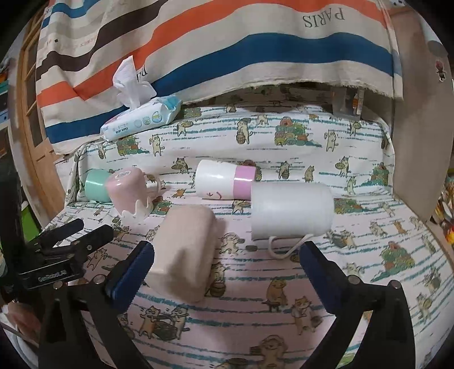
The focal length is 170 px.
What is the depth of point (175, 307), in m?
0.16
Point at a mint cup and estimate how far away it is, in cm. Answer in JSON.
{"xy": [94, 186], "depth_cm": 37.0}
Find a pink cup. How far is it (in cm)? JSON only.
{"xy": [128, 193], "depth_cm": 28.0}
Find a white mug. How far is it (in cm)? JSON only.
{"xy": [292, 210], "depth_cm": 20.1}
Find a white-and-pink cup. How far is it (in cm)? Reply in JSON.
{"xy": [227, 183], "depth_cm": 31.0}
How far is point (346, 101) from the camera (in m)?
0.28
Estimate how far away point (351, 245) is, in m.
0.21
